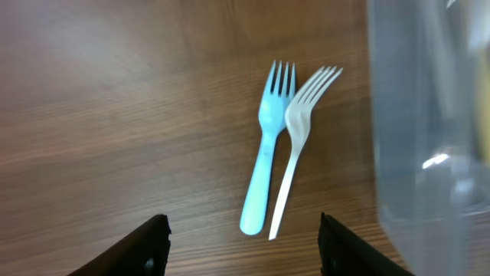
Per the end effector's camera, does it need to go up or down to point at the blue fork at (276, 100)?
up

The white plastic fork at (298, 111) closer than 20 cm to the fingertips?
yes

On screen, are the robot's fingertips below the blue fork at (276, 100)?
yes

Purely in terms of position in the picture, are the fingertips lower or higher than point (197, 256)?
higher

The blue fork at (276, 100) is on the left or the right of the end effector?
right

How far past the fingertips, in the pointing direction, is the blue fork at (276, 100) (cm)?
11.2 cm

